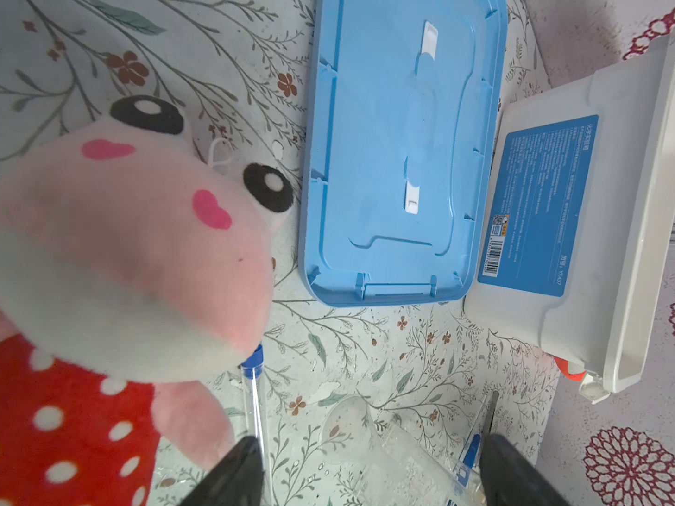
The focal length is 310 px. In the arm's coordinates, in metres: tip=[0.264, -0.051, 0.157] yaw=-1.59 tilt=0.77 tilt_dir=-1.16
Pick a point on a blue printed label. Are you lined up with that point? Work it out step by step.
Blue printed label: pixel (545, 159)
Where the gripper would land, going straight down: (218, 325)
Error right in the picture ≈ 0.335 m
Error up in the picture ≈ 0.130 m
Picture right, in the arm's axes = (cos(yaw), sin(yaw)) = (cos(-1.59), sin(-1.59)) = (-0.019, -1.000)
Picture up, in the arm's axes = (-sin(yaw), cos(yaw)) = (1.000, -0.019)
Move = error right * picture right + error up * picture up = 0.335 * (-0.019, -1.000) + 0.130 * (1.000, -0.019) = (0.124, -0.337) m
Target = tip + move = (0.264, -0.051) + (0.124, -0.337) = (0.388, -0.388) m
Length of the move = sqrt(0.124^2 + (-0.337)^2) = 0.359 m
Lined up (within 0.02 m)? 0.359 >= 0.02, so no
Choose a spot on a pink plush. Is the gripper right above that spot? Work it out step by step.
Pink plush: pixel (119, 244)
Where the gripper would land, going straight down: (218, 325)
Error right in the picture ≈ -0.050 m
Error up in the picture ≈ 0.058 m
Picture right, in the arm's axes = (cos(yaw), sin(yaw)) = (cos(-1.59), sin(-1.59)) = (-0.019, -1.000)
Picture up, in the arm's axes = (-sin(yaw), cos(yaw)) = (1.000, -0.019)
Move = error right * picture right + error up * picture up = -0.050 * (-0.019, -1.000) + 0.058 * (1.000, -0.019) = (0.059, 0.049) m
Target = tip + move = (0.264, -0.051) + (0.059, 0.049) = (0.323, -0.002) m
Length of the move = sqrt(0.059^2 + 0.049^2) = 0.077 m
Lined up (within 0.02 m)? 0.077 >= 0.02, so no
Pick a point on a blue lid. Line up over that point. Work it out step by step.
Blue lid: pixel (406, 60)
Where the gripper would land, going straight down: (218, 325)
Error right in the picture ≈ 0.169 m
Error up in the picture ≈ 0.198 m
Picture right, in the arm's axes = (cos(yaw), sin(yaw)) = (cos(-1.59), sin(-1.59)) = (-0.019, -1.000)
Picture up, in the arm's axes = (-sin(yaw), cos(yaw)) = (1.000, -0.019)
Move = error right * picture right + error up * picture up = 0.169 * (-0.019, -1.000) + 0.198 * (1.000, -0.019) = (0.195, -0.173) m
Target = tip + move = (0.264, -0.051) + (0.195, -0.173) = (0.459, -0.224) m
Length of the move = sqrt(0.195^2 + (-0.173)^2) = 0.261 m
Lined up before moving (within 0.02 m)? 0.261 >= 0.02, so no
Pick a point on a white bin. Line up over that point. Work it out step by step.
White bin: pixel (589, 325)
Where the gripper would land, going straight down: (218, 325)
Error right in the picture ≈ 0.285 m
Error up in the picture ≈ -0.027 m
Picture right, in the arm's axes = (cos(yaw), sin(yaw)) = (cos(-1.59), sin(-1.59)) = (-0.019, -1.000)
Picture up, in the arm's axes = (-sin(yaw), cos(yaw)) = (1.000, -0.019)
Move = error right * picture right + error up * picture up = 0.285 * (-0.019, -1.000) + (-0.027) * (1.000, -0.019) = (-0.032, -0.284) m
Target = tip + move = (0.264, -0.051) + (-0.032, -0.284) = (0.232, -0.335) m
Length of the move = sqrt((-0.032)^2 + (-0.284)^2) = 0.286 m
Lined up before moving (within 0.02 m)? 0.286 >= 0.02, so no
